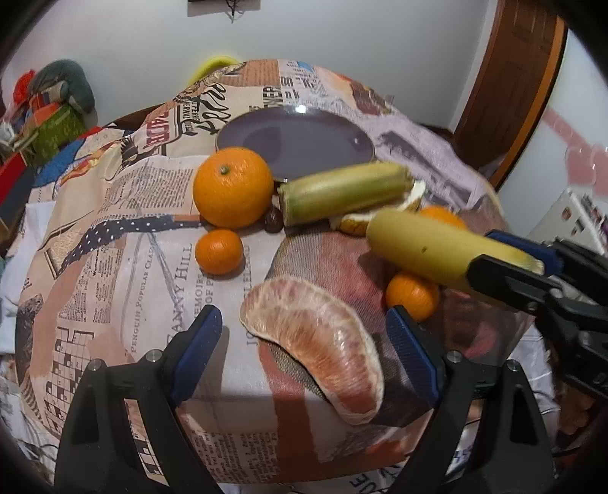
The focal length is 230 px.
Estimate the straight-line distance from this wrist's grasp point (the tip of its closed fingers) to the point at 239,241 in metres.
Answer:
0.062

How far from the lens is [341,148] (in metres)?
0.277

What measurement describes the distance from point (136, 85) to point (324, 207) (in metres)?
1.586

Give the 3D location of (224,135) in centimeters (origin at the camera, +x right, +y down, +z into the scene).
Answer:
(-10.0, -13.6, 25.4)

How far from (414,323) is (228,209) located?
139mm

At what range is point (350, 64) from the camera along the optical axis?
48.21 inches

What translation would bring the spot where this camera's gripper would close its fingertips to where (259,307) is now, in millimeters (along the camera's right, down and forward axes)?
(-26, 2, 1)

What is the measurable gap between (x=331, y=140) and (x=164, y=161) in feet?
0.693

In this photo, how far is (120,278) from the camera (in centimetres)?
13.6

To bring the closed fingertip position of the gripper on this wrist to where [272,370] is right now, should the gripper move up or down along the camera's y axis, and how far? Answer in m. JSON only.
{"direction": "down", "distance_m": 0.035}

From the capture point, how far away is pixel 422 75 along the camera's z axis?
1.345 m

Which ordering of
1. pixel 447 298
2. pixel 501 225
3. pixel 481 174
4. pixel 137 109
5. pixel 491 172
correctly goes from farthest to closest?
pixel 481 174
pixel 491 172
pixel 137 109
pixel 501 225
pixel 447 298

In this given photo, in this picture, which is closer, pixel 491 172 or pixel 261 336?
pixel 261 336

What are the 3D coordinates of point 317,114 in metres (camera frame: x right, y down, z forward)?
(0.020, -0.197, 0.315)

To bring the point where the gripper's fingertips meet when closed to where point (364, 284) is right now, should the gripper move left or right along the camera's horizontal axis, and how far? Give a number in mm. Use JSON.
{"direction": "right", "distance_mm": 42}

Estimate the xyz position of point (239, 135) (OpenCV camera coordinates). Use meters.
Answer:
(-0.081, -0.138, 0.263)

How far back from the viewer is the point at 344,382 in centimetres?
10.4

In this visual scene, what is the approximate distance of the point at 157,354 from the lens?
2.71 inches

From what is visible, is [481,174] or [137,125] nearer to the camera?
[137,125]

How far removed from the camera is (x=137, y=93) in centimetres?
93.5

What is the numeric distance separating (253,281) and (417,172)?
24.5 cm

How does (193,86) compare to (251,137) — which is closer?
(251,137)

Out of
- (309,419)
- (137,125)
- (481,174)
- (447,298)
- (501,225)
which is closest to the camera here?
(309,419)

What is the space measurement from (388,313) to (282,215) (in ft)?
0.382

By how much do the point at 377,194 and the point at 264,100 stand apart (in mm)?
379

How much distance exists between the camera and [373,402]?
0.098 metres

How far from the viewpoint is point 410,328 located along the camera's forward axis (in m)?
0.088
